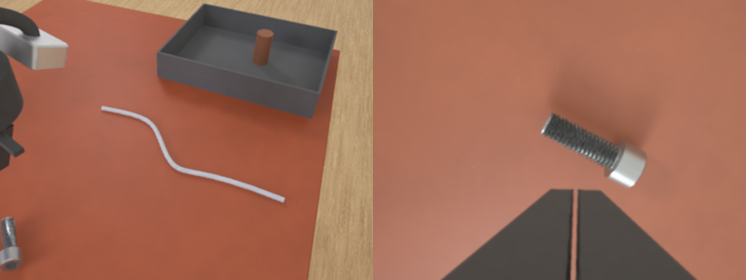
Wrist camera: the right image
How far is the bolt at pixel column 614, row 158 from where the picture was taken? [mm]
~213 millimeters
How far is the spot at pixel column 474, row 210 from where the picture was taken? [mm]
~257 millimeters
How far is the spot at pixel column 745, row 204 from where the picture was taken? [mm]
~240 millimeters
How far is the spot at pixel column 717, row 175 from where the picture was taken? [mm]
~233 millimeters
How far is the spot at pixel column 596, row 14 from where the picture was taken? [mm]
~198 millimeters
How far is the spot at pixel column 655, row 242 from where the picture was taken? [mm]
~80 millimeters
